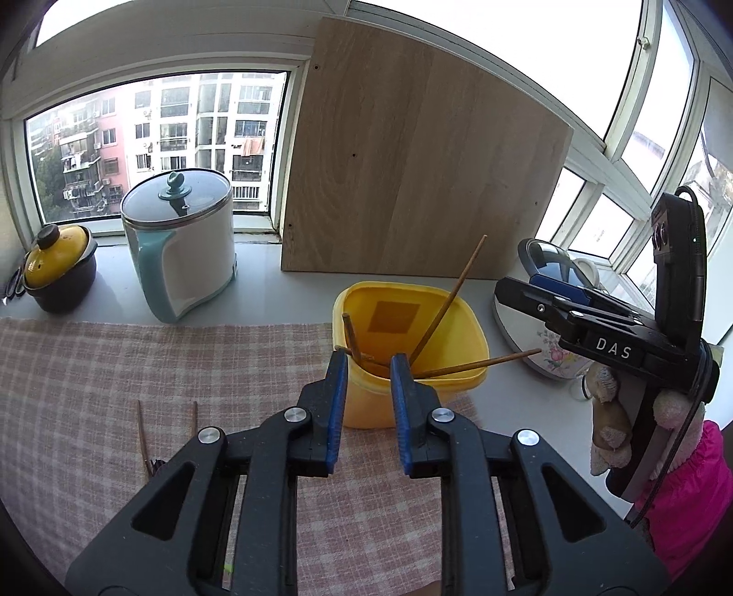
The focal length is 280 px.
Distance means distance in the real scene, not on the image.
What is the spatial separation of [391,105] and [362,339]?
329 millimetres

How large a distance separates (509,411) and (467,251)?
1.059 feet

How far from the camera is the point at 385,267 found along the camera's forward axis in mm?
520

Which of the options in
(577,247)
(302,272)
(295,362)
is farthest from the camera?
(577,247)

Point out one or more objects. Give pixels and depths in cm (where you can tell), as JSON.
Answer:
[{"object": "flowered rice cooker", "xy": [527, 334], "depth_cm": 41.0}, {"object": "yellow plastic tub", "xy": [369, 399]}, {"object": "wooden board", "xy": [412, 161], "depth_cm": 40.9}, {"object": "small yellow-lidded pot", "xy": [57, 271]}]

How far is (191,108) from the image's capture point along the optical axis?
13.55 inches

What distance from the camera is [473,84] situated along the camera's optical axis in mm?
344

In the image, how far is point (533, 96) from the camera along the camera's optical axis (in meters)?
0.439

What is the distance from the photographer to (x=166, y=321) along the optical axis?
0.299 meters

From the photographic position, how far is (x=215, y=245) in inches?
13.07

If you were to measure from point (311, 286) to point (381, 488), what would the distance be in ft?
1.061

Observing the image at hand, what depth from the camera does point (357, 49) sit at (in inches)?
11.16

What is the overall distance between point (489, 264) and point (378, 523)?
0.545 meters

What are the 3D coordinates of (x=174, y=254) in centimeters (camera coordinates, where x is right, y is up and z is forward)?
(-22.6, 4.1, 27.4)

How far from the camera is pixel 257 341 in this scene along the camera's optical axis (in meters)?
0.353

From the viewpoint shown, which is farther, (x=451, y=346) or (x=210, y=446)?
(x=451, y=346)

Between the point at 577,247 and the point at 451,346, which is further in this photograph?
the point at 577,247

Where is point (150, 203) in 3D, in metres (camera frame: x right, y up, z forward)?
(-0.279, 0.110, 0.272)
